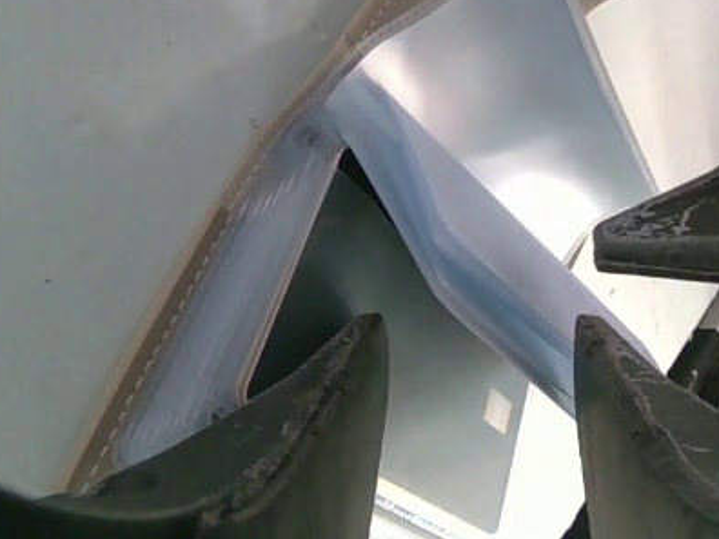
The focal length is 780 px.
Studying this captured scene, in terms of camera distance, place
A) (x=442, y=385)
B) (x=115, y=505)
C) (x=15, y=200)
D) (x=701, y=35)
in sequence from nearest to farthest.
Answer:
(x=115, y=505) < (x=15, y=200) < (x=442, y=385) < (x=701, y=35)

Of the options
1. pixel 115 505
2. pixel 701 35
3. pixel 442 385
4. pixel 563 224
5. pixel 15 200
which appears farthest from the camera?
pixel 701 35

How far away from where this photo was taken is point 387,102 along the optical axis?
151mm

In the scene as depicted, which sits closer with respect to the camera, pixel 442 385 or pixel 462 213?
pixel 462 213

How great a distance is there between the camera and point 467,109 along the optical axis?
0.546ft

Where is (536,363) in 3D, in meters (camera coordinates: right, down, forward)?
(0.033, 0.017, 0.141)

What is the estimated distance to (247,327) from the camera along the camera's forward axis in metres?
0.136

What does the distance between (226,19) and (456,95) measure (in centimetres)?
4.8

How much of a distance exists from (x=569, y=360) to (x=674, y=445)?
63 millimetres

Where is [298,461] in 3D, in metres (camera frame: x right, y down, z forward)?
(-0.006, 0.020, 0.082)

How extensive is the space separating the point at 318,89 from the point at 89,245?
54mm

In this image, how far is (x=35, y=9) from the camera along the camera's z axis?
0.126 m

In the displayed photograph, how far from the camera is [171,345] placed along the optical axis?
141 millimetres

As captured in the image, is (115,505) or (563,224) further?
(563,224)

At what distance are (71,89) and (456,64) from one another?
7.3 cm

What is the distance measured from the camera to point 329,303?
15.1cm

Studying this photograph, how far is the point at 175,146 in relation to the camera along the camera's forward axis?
144 mm

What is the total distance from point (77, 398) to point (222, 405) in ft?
0.079

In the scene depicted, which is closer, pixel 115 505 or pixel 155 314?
pixel 115 505

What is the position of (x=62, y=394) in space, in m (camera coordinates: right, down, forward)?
(-0.046, 0.020, 0.134)

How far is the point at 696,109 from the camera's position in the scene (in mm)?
311

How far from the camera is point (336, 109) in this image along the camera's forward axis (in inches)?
6.01

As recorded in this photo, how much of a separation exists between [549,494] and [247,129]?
155 mm
